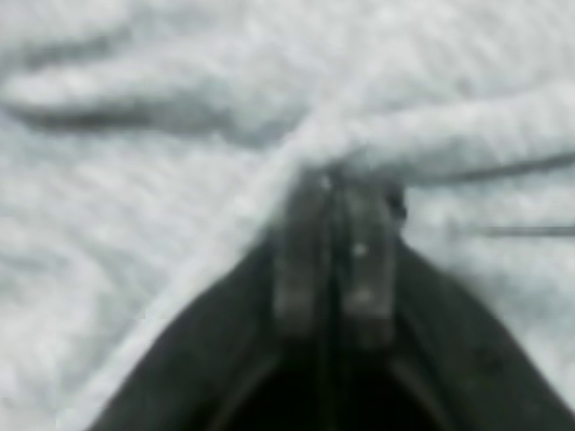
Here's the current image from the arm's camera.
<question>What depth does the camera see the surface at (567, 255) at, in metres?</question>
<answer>The camera is separated from the surface at (567, 255) by 0.118 m.</answer>
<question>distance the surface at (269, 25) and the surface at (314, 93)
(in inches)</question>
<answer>Straight-line distance, the surface at (269, 25) to the surface at (314, 93): 0.5 in.</answer>
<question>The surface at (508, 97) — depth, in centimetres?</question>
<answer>Along the camera's viewing axis, the surface at (508, 97) is 11.8 cm out.</answer>
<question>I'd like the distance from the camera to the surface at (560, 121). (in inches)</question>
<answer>The surface at (560, 121) has a depth from the camera of 4.6 in.</answer>
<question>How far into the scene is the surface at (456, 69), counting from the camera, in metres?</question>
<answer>In this image, the depth of the surface at (456, 69) is roughly 0.119 m.</answer>
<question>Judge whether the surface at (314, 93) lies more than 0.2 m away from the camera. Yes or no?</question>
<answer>No.</answer>
